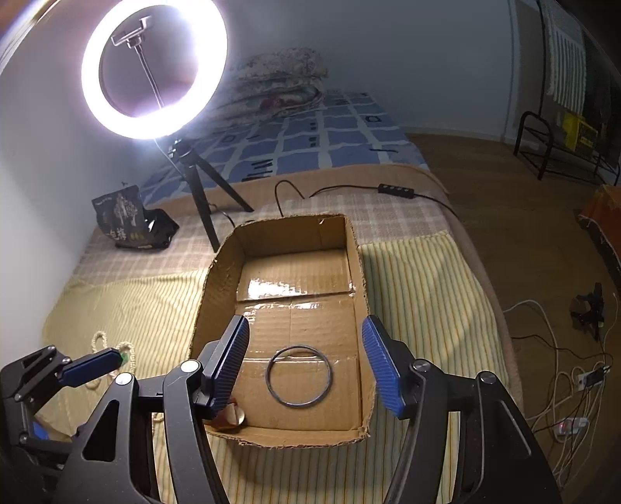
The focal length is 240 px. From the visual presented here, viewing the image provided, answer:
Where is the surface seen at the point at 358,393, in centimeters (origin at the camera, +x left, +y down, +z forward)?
(-5.3, 13.6, 20.8)

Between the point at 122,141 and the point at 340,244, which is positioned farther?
the point at 122,141

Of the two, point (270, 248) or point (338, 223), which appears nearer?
point (338, 223)

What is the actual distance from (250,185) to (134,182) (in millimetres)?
622

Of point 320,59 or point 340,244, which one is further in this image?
point 320,59

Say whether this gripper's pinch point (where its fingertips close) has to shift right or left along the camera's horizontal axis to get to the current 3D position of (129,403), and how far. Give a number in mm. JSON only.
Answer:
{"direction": "left", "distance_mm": 58}

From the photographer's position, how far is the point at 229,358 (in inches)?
3.43

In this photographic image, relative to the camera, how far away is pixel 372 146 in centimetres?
60.0

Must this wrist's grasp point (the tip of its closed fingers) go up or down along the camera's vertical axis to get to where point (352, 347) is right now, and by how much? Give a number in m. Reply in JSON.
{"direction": "down", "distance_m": 0.062}

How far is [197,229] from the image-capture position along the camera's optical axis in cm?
45.2

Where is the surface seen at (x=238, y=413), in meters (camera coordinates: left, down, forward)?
(0.065, 0.149, 0.187)

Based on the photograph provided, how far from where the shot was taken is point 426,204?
38.1 centimetres

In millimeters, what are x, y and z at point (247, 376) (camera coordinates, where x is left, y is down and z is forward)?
(66, 134, 240)

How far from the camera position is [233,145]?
31.12 inches

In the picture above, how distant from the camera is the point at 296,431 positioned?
0.192m

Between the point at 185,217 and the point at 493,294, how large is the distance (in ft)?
1.990

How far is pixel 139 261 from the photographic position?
1.378 ft

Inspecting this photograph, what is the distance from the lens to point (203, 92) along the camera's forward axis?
24.5 centimetres

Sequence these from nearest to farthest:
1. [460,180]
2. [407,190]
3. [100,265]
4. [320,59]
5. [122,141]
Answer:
[407,190] < [100,265] < [122,141] < [320,59] < [460,180]

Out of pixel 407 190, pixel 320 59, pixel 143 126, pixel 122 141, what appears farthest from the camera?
pixel 320 59

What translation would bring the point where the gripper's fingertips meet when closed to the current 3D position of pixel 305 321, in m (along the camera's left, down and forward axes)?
(0.002, 0.039, 0.147)

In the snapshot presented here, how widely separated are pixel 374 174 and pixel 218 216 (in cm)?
34.0

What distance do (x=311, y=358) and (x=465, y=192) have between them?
3.539 ft

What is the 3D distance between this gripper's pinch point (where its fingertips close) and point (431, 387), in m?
0.078

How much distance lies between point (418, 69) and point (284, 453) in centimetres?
176.6

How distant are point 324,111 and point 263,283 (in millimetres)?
903

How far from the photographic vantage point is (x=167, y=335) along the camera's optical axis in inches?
11.70
